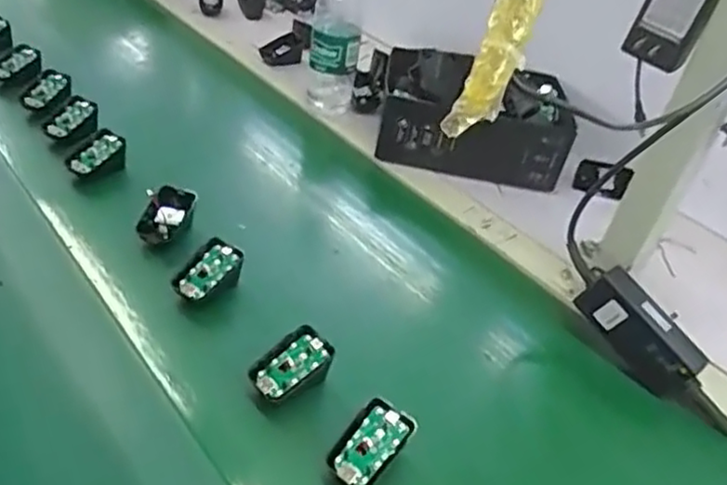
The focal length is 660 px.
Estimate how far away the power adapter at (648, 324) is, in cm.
60.6
